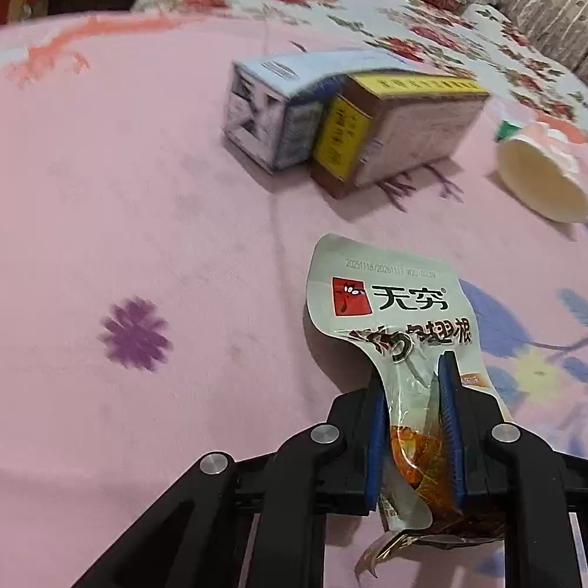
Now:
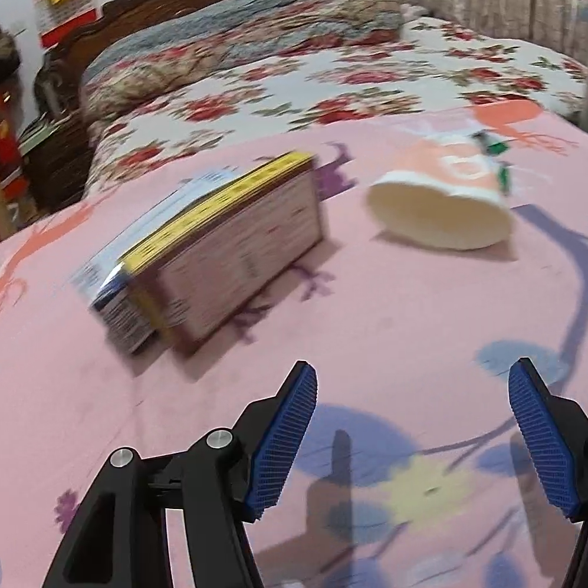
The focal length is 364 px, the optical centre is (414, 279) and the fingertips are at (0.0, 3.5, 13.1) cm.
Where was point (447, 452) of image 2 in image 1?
[547, 349]
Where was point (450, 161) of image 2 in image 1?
[559, 152]
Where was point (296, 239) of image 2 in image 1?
[442, 146]
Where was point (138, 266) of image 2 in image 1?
[386, 93]
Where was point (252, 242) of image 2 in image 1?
[434, 130]
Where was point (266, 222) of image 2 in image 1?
[448, 121]
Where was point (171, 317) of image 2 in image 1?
[364, 152]
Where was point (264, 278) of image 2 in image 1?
[414, 162]
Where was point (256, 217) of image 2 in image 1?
[449, 113]
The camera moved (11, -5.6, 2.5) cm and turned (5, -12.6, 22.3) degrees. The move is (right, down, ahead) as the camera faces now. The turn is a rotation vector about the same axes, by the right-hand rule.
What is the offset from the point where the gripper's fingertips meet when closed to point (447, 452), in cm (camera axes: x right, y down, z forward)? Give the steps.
Match in image 1: (547, 349)
Lens distortion: large, but it mostly cancels out here
With the camera's turn undone = (547, 349) rotated by (-5, 12.6, -22.3) degrees = (675, 312)
Shift in x = 675 − 447 = 228 px
Pixels from centre = 675 − 414 = 261 px
Depth = (focal length × move right − pixels from centre × move ahead) / shift = (364 × 11 − 261 × 2.5) / 228 = (4004 − 652.5) / 228 = 3351.5 / 228 = 14.7 cm
Right of the camera ≈ 1.5 cm
Down from the camera ≈ 7.6 cm
Offset = (right, down, depth) − fingertips = (1.5, 7.6, 14.7) − (0.0, 3.5, 13.1) = (1.5, 4.1, 1.6) cm
Would the fingertips close on that exact spot? no
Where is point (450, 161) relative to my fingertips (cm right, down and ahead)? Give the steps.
Match in image 1: (559, 152)
Lens distortion: large, but it mostly cancels out here
With the camera's turn undone = (559, 152) rotated by (-5, 12.6, -22.3) degrees = (593, 111)
Shift in x = 593 − 450 = 143 px
Pixels from centre = 593 − 414 = 179 px
Depth = (focal length × move right − pixels from centre × move ahead) / shift = (364 × 11 − 179 × 2.5) / 143 = (4004 − 447.5) / 143 = 3556.5 / 143 = 24.9 cm
Right of the camera ≈ 2.6 cm
Down from the camera ≈ -8.4 cm
Offset = (right, down, depth) − fingertips = (2.6, -8.4, 24.9) − (0.0, 3.5, 13.1) = (2.6, -11.9, 11.8) cm
Would the fingertips close on that exact spot? no
